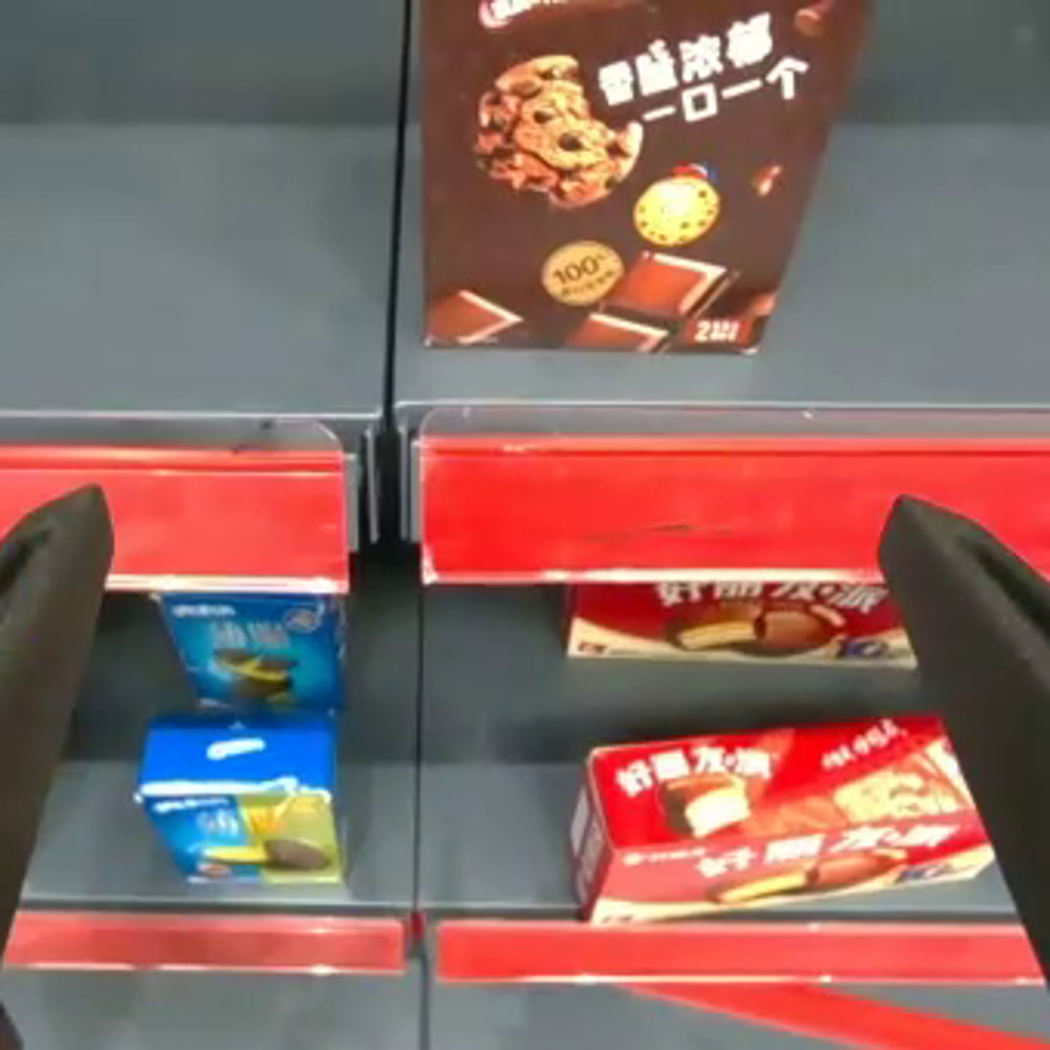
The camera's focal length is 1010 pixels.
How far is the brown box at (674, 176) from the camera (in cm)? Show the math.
True size ≈ 9.0 cm
Edge pixels: (424, 176), (816, 176)
Apparent size = 816 - 424 = 392 px
Depth = focal length × true size / apparent size = 1010 × 9.0 / 392 = 23.2 cm
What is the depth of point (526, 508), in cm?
26.9
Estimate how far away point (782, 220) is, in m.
0.241
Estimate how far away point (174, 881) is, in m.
0.571
